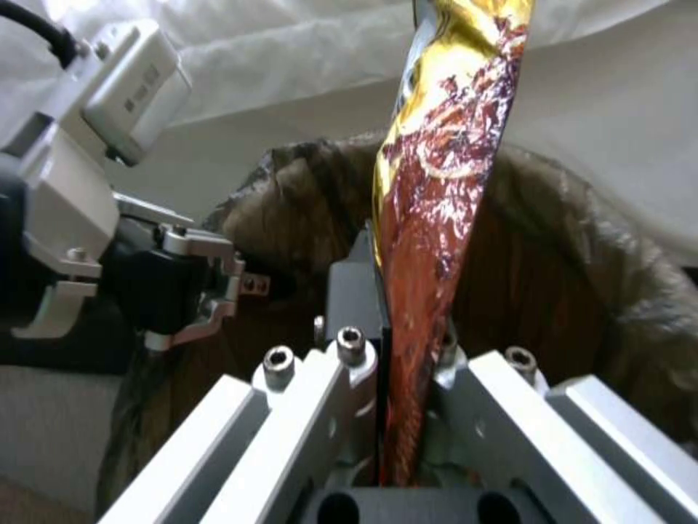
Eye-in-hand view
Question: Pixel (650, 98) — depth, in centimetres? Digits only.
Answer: 30.1

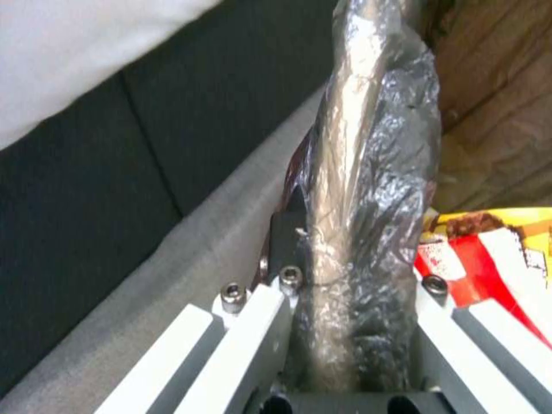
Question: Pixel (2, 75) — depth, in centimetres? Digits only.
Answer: 13.1

